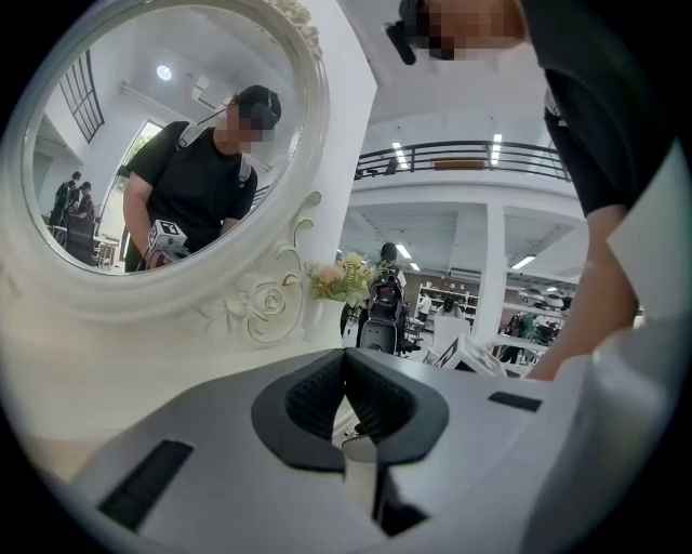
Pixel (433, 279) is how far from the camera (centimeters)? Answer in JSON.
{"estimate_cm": 468.4}
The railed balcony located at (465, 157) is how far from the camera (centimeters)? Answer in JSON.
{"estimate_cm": 203.8}
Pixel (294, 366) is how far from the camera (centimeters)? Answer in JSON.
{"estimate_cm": 8.1}
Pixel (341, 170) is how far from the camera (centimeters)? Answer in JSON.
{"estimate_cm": 43.1}
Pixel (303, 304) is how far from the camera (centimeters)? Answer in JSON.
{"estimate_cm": 35.0}
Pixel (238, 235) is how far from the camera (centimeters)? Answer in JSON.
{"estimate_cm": 20.1}
